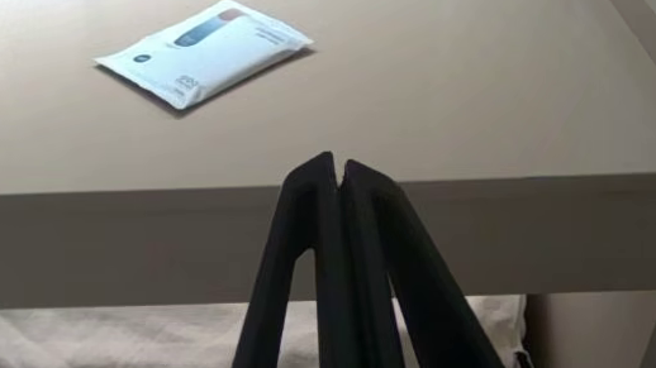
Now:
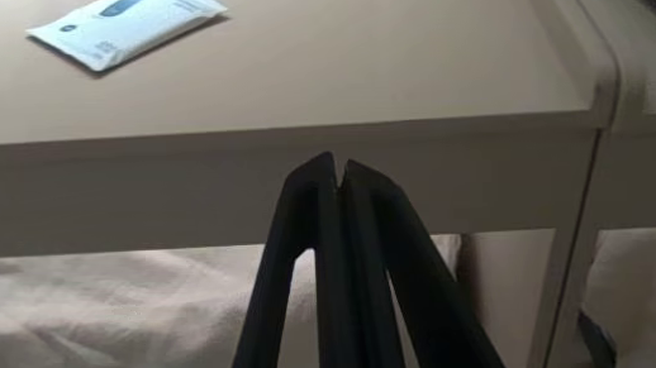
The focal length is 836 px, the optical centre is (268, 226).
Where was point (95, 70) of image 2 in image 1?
[176, 108]
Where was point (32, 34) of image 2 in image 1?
[101, 64]
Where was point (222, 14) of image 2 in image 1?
[308, 47]
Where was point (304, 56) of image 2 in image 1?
[404, 98]
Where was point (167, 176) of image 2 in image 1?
[261, 229]
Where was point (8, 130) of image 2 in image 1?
[87, 176]
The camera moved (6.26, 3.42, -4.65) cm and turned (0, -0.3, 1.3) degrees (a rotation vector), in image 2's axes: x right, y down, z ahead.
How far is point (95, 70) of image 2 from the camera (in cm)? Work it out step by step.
In image 1: (176, 108)
Lens distortion: small
Corrected for the turn = (176, 108) rotated by (0, 0.3, -1.3) degrees = (178, 110)
Disparity in x = 178 − 95 = 83 px
Pixels from centre = 178 − 268 = -90 px
Depth = (focal length × move right − pixels from centre × move ahead) ÷ disparity = (836 × 6.26 − (-90) × (-4.65)) ÷ 83 = (5233.36 − 418.5) ÷ 83 = 4814.86 ÷ 83 = 58.0 cm
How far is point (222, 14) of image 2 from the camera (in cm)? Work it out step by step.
In image 1: (308, 47)
Lens distortion: small
Corrected for the turn = (308, 47) rotated by (0, 0.3, -1.3) degrees = (308, 46)
Disparity in x = 308 − 222 = 86 px
Pixels from centre = 308 − 268 = 40 px
Depth = (focal length × move right − pixels from centre × move ahead) ÷ disparity = (836 × 6.26 − 40 × (-4.65)) ÷ 86 = (5233.36 − (-186)) ÷ 86 = 5419.36 ÷ 86 = 63.0 cm
